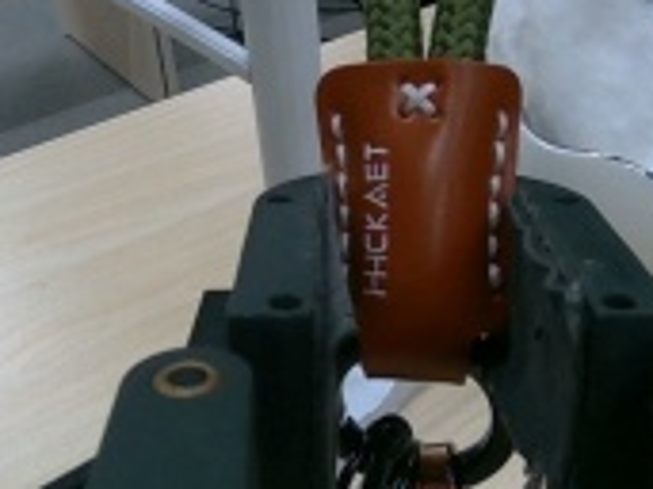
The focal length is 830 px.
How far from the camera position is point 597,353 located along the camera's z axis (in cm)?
7.4

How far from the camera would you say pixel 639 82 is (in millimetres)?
278

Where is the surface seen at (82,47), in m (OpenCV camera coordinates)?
(-0.625, -0.507, 2.118)

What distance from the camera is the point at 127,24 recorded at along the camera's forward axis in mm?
1824

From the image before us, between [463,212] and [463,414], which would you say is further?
[463,414]

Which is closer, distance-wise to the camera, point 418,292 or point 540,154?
point 418,292

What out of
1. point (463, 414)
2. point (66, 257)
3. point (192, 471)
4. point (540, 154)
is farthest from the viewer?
point (66, 257)

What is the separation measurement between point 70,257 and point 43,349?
5.8 centimetres

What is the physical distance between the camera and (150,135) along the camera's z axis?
473 mm

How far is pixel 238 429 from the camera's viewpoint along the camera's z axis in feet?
0.212

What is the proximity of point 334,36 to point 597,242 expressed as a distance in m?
1.893

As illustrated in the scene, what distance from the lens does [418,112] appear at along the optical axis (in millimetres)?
95

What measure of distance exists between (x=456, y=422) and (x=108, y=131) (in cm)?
28.0

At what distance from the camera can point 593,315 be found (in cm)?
7.4

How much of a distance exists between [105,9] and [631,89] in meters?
1.804

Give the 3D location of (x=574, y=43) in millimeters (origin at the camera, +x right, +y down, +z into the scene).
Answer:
(82, -66, 268)

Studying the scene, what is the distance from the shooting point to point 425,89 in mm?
94

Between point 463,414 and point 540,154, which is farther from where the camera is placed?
point 463,414

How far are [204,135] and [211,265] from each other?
0.119 metres

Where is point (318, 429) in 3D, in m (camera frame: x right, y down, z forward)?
(-0.001, 0.017, 0.078)

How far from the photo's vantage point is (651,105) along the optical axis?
280mm

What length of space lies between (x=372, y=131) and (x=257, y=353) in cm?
3.3

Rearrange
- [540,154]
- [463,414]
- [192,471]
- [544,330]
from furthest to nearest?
[463,414] > [540,154] > [544,330] > [192,471]
